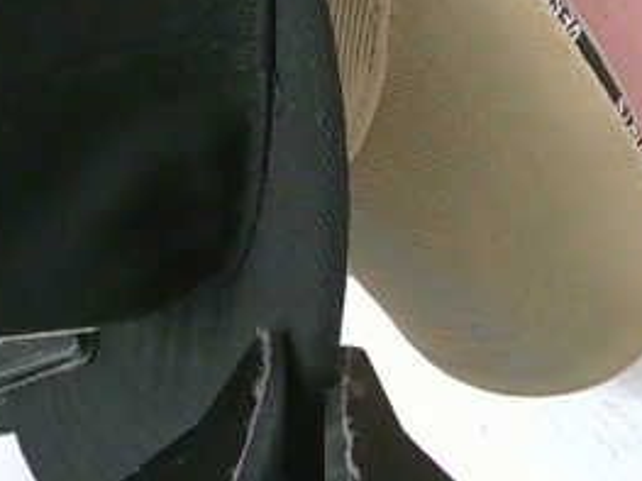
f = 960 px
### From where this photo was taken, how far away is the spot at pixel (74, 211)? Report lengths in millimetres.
148 mm.

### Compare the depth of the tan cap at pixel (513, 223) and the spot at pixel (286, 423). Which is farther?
The tan cap at pixel (513, 223).

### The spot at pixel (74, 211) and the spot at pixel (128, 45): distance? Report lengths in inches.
1.2 in.

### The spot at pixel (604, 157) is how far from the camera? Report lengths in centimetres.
15.6 cm.

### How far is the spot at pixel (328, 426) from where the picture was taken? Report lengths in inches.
4.3 in.

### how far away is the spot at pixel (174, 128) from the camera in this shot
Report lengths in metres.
0.143 m.

